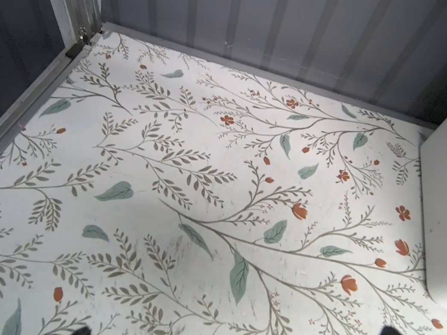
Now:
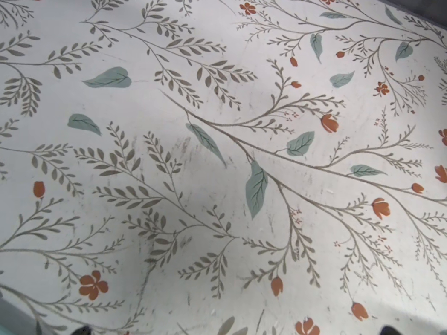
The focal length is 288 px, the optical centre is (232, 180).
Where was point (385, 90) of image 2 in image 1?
[346, 177]
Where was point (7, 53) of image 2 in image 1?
[35, 180]
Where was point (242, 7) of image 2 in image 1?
[222, 119]
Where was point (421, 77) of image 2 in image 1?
[376, 162]
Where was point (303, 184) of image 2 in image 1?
[279, 269]
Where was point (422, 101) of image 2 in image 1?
[379, 183]
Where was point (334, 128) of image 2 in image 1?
[303, 215]
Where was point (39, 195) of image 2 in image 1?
[58, 299]
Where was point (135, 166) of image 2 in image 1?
[137, 266]
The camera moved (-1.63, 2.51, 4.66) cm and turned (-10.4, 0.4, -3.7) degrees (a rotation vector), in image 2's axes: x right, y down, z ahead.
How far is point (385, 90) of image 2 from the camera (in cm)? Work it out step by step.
Same point in image 1: (346, 177)
Lens distortion: small, but non-square pixels can throw off triangulation
Depth ~ 26.6 cm
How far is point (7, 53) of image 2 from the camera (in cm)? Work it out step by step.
Same point in image 1: (35, 180)
Lens distortion: small, but non-square pixels can throw off triangulation
Depth ~ 19.9 cm
